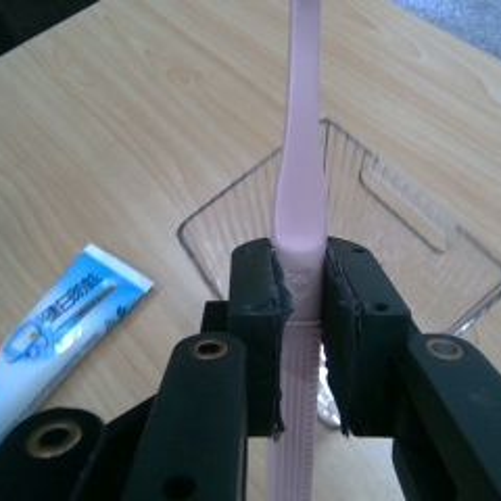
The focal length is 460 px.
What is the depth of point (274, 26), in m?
0.424
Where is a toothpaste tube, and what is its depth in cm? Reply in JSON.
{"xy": [101, 287], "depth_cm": 29.7}
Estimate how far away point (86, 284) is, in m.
0.296
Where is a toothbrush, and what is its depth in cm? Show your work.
Pixel: (299, 193)
Opposite edges: (273, 250), (324, 250)
Apparent size = 324 − 273 = 51 px
Actual size ≈ 1.0 cm
Distance from the camera = focal length × actual size ÷ apparent size = 460 × 1.0 ÷ 51 = 9.0 cm
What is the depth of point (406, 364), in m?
0.071
